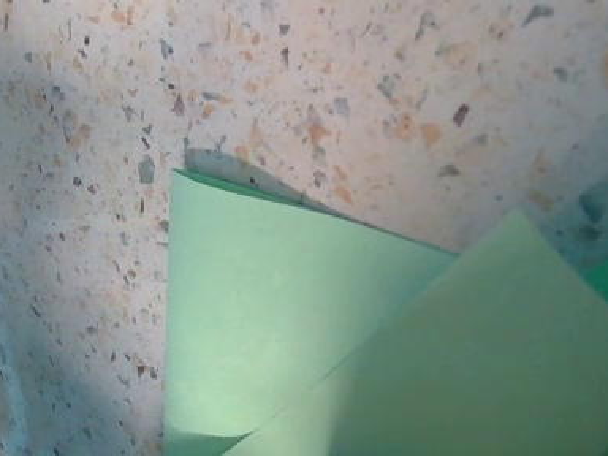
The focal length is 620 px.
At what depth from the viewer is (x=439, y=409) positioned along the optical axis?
0.07m

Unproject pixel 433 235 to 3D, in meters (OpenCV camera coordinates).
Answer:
(0.015, 0.001, 0.073)

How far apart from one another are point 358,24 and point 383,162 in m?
0.02

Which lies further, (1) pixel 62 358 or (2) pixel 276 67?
(1) pixel 62 358

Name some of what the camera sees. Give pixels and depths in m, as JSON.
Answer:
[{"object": "desk", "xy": [295, 26], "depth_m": 0.081}, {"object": "sheet", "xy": [453, 374], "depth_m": 0.072}]

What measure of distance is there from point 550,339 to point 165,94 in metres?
0.07

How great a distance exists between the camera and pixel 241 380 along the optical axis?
0.10 m

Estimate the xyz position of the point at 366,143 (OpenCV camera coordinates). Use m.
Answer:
(0.008, -0.010, 0.077)

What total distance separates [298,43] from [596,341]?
0.05m

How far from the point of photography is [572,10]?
0.06m

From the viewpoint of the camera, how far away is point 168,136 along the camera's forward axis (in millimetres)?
102

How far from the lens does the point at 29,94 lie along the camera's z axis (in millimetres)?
127

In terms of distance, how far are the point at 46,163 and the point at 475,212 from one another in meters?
0.09

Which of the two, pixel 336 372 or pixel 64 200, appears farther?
pixel 64 200

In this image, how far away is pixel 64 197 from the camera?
0.412 feet

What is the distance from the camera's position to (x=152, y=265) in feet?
0.36

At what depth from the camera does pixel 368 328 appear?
0.08 m

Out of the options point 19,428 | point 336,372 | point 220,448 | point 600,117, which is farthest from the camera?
point 19,428
